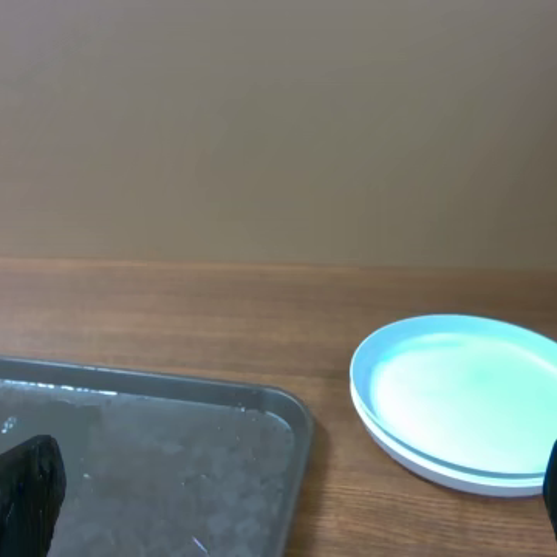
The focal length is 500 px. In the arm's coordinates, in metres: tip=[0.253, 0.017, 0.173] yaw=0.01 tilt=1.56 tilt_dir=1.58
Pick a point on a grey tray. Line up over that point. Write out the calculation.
Grey tray: pixel (183, 446)
Spot straight below the gripper: below the image
Error right in the image ≈ -0.089 m
Error up in the image ≈ 0.197 m
Image right, in the arm's axes = (cos(yaw), sin(yaw)) = (cos(0.01), sin(0.01)) = (1.000, 0.010)
Image up, in the arm's axes = (-sin(yaw), cos(yaw)) = (-0.010, 1.000)
Move = error right × image right + error up × image up = -0.089 × (1.000, 0.010) + 0.197 × (-0.010, 1.000) = (-0.091, 0.196) m
New position = tip + move = (0.253, 0.017) + (-0.091, 0.196) = (0.162, 0.213) m
Distance to move = √((-0.091)² + 0.196²) = 0.216 m
Lined up before the move (within 0.02 m)? 0.216 ≥ 0.02, so no
